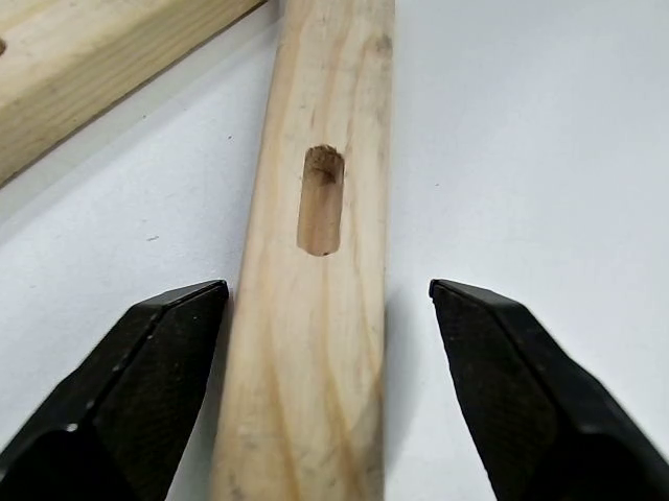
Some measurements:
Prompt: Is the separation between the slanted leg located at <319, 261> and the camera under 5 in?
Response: yep

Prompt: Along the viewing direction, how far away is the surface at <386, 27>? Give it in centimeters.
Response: approximately 10.7 cm

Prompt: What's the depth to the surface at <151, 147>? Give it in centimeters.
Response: approximately 11.5 cm

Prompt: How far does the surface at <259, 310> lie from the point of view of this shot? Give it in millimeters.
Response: approximately 75 mm

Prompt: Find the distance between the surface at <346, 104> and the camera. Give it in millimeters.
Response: approximately 97 mm

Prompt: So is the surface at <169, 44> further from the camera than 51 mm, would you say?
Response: yep

